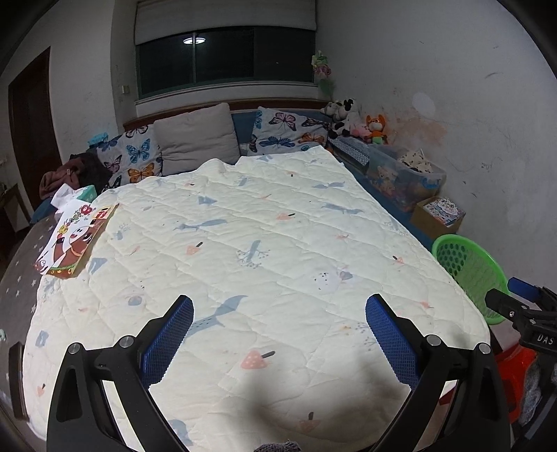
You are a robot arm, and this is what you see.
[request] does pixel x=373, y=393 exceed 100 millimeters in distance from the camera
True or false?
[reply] True.
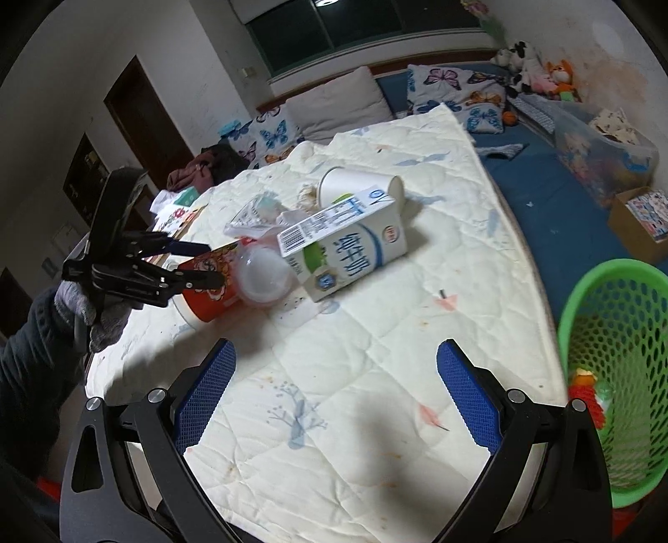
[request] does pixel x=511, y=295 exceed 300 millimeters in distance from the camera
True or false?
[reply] False.
